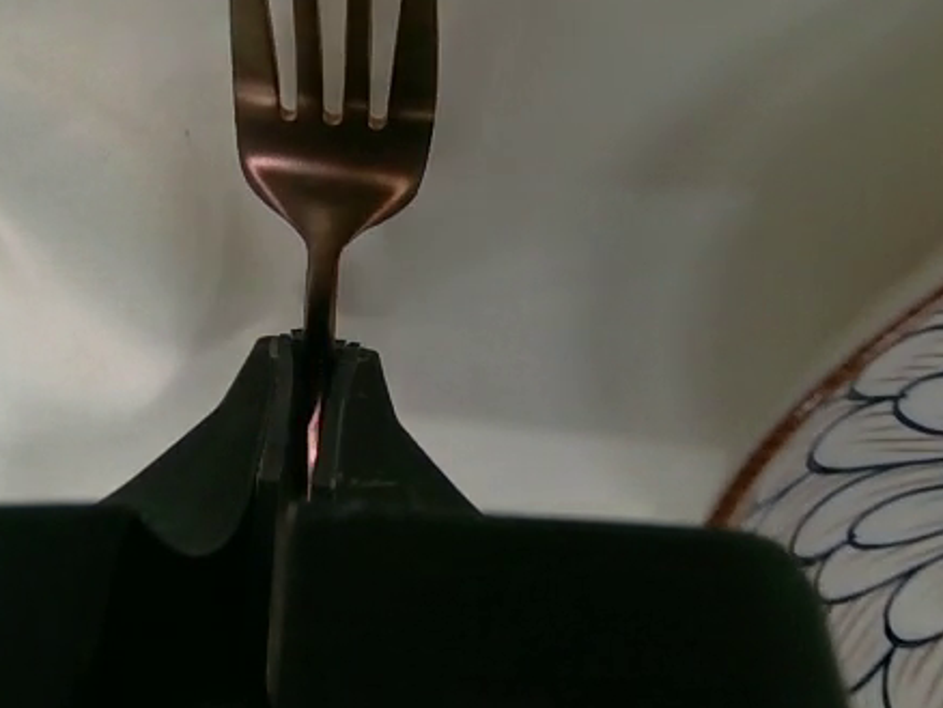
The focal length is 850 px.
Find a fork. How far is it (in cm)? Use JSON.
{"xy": [336, 173], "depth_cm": 11.4}
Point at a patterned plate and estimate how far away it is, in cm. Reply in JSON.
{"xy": [896, 480], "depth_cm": 15.9}
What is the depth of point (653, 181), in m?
0.130
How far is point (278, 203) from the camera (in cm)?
11.6
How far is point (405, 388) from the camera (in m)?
0.166
